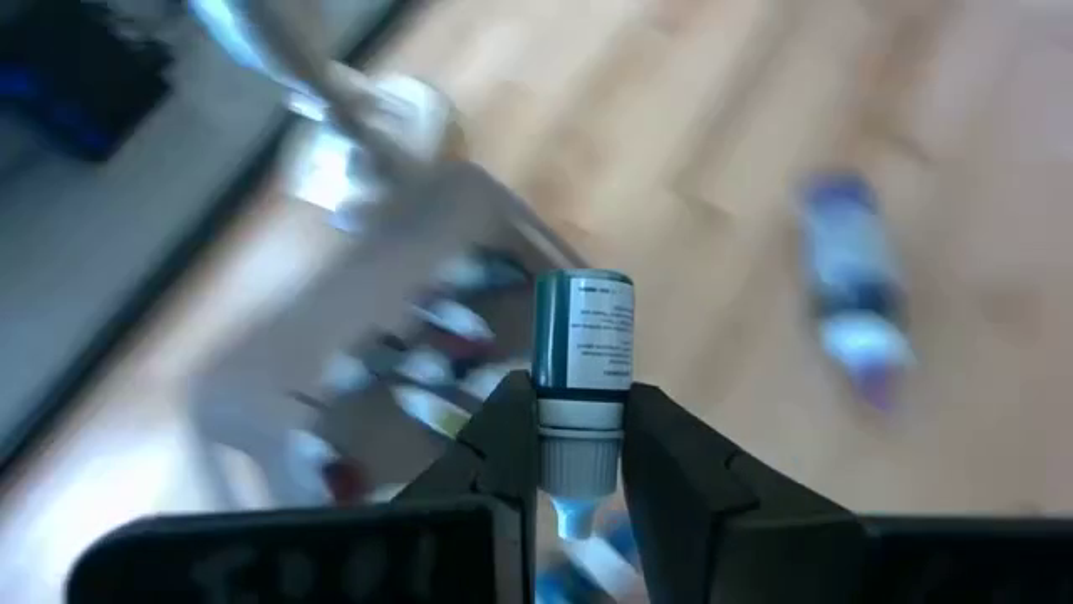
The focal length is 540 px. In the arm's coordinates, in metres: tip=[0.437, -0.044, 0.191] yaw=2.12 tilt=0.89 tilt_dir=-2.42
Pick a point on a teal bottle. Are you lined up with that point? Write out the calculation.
Teal bottle: pixel (582, 333)
Spot straight below the gripper: (591, 401)
Gap right in the image ~ 0.001 m
Gap up in the image ~ 0.005 m
Image right, in the arm's axes = (cos(yaw), sin(yaw)) = (cos(2.12), sin(2.12)) = (-0.522, 0.853)
Image up, in the arm's axes = (-sin(yaw), cos(yaw)) = (-0.853, -0.522)
Move = gap right * image right + gap up * image up = 0.001 * (-0.522, 0.853) + 0.005 * (-0.853, -0.522) = (-0.005, -0.002) m
Goal = tip + move = (0.437, -0.044) + (-0.005, -0.002) = (0.432, -0.046) m
Distance to move = sqrt((-0.005)**2 + (-0.002)**2) = 0.005 m
Lined up (within 0.02 m)? 0.005 < 0.02, so yes
